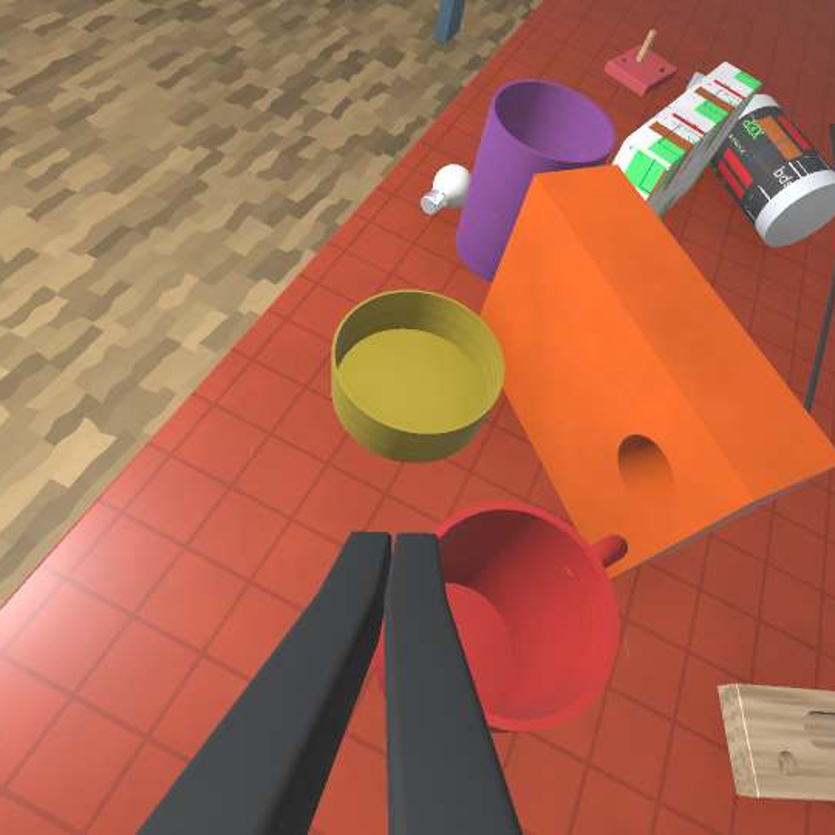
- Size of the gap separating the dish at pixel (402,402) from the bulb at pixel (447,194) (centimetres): 10
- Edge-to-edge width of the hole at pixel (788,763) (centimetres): 1
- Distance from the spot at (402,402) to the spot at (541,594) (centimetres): 14
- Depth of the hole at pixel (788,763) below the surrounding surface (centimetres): 1
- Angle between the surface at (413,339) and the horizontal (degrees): 0
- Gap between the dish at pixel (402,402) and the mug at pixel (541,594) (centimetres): 6
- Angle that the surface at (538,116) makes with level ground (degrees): 90
